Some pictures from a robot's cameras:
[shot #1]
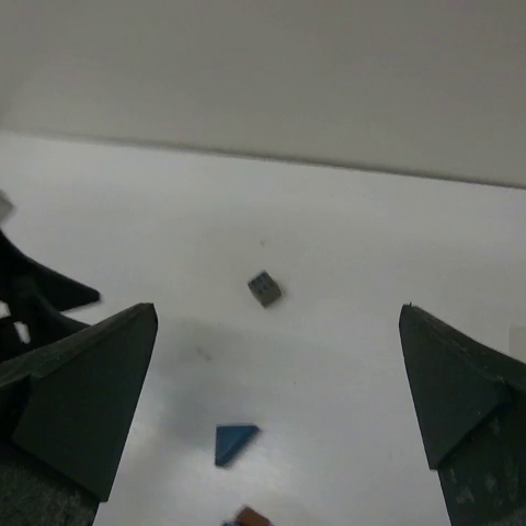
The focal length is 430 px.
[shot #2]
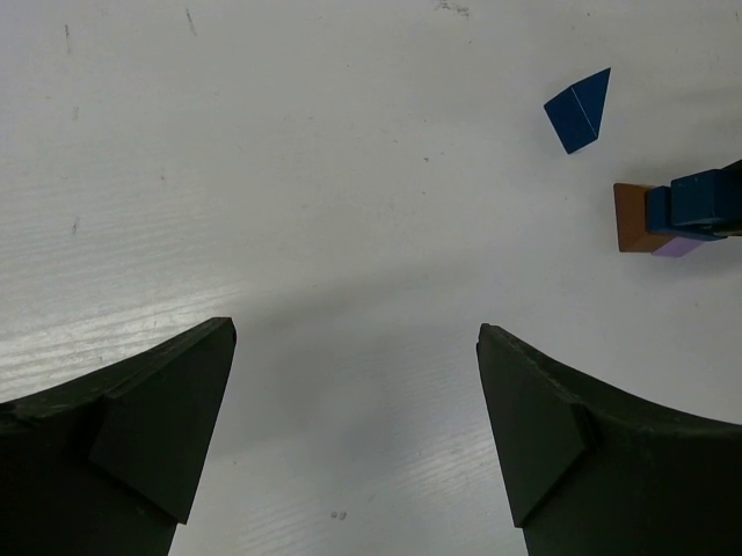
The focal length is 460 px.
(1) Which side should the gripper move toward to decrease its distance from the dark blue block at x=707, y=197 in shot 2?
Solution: right
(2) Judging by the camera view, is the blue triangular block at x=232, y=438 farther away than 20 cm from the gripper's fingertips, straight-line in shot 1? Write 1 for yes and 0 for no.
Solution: 1
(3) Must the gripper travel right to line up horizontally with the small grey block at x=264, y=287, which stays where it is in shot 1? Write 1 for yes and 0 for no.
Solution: 0
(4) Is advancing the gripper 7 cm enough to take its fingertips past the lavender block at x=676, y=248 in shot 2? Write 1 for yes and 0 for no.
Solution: 0
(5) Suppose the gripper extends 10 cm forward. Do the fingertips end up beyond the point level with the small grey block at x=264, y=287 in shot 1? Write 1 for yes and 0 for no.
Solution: 0
